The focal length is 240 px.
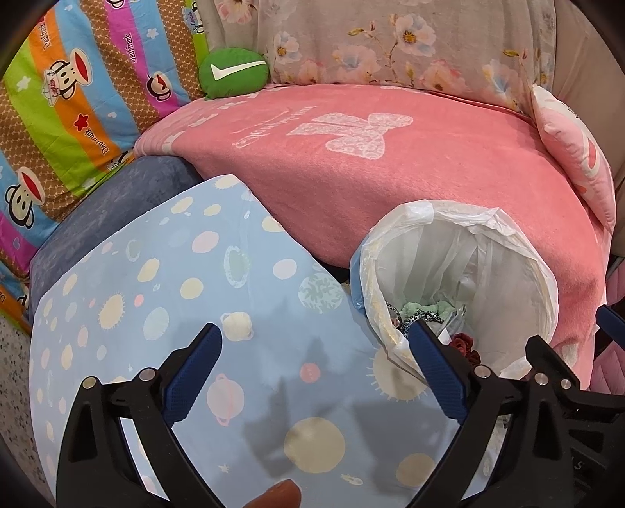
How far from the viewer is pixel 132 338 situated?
23.5 cm

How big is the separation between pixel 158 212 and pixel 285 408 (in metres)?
0.441

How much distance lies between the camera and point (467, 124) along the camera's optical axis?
1.528ft

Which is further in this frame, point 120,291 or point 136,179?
point 136,179

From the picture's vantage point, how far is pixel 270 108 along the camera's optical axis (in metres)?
0.661

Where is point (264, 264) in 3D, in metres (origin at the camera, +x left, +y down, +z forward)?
(0.061, 0.014, 0.298)

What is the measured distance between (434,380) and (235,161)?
531 millimetres

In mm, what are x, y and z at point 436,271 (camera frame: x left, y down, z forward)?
(-208, 30, 367)

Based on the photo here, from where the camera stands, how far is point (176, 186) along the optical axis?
2.162ft

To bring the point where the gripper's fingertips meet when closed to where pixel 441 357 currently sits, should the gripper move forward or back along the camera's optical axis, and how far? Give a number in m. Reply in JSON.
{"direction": "back", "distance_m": 0.053}

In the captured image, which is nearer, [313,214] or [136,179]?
[313,214]

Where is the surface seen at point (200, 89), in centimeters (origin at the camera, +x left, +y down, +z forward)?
(57.3, -83.8, 91.7)

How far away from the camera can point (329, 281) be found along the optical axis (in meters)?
0.272

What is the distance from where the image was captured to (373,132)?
43.9 cm

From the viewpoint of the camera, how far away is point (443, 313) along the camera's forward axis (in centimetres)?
38.5

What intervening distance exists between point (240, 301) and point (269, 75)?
119.8 cm

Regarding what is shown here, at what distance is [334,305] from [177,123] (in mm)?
947

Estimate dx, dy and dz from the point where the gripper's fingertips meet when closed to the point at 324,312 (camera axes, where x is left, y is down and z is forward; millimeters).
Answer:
(-12, 26, 115)

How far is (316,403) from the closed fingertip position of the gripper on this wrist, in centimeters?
11.2

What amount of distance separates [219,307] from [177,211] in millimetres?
257

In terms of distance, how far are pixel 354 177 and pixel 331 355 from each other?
0.874 feet

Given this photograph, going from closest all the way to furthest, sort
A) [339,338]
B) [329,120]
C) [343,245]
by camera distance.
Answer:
[339,338] → [343,245] → [329,120]

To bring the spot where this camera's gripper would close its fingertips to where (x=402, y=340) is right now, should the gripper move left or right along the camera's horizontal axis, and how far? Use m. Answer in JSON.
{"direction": "right", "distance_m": 0.078}

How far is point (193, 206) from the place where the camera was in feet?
1.344

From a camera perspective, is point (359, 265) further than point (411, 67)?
No

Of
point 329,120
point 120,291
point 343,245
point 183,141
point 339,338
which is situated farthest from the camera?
point 183,141

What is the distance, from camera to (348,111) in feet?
1.793
